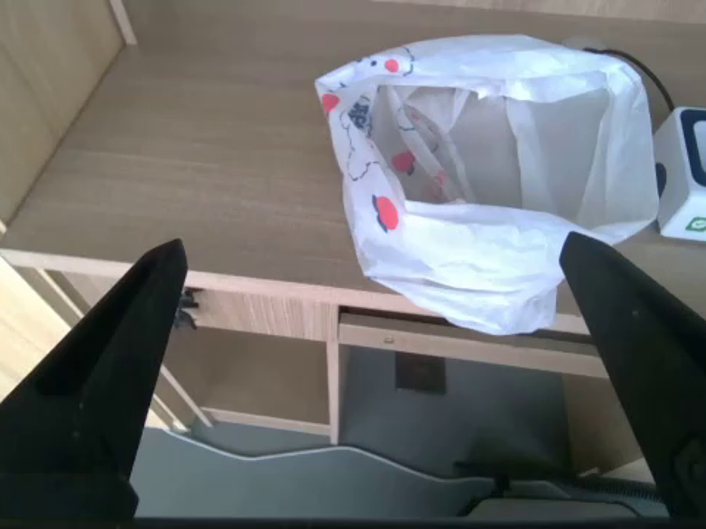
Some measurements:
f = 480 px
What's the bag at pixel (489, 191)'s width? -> 0.279 m
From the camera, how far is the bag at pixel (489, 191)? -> 0.477 m
